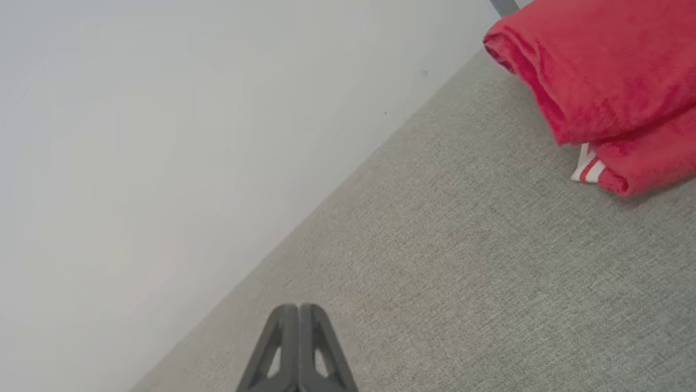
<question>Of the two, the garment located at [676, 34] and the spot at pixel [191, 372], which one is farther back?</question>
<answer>spot at pixel [191, 372]</answer>
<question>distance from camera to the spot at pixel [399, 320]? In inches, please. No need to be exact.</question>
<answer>10</answer>
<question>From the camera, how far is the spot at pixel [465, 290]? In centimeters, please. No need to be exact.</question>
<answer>23</answer>
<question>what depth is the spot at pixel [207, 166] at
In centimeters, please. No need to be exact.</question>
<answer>52</answer>
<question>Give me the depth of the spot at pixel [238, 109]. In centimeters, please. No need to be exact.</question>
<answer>51</answer>
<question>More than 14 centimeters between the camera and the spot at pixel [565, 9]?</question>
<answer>Yes.</answer>
